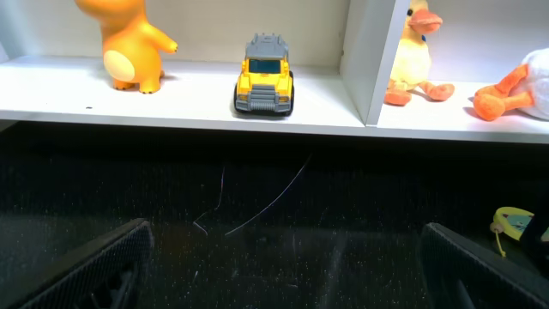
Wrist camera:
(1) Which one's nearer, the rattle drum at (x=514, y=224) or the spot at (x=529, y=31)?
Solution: The closer one is the rattle drum at (x=514, y=224).
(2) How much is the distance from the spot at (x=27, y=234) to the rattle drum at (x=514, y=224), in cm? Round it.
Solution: I'd say 50 cm.
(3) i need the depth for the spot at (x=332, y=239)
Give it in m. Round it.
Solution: About 0.28 m.
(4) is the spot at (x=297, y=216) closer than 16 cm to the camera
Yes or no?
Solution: No
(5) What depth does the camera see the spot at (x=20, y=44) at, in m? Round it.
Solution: 0.45 m or so.
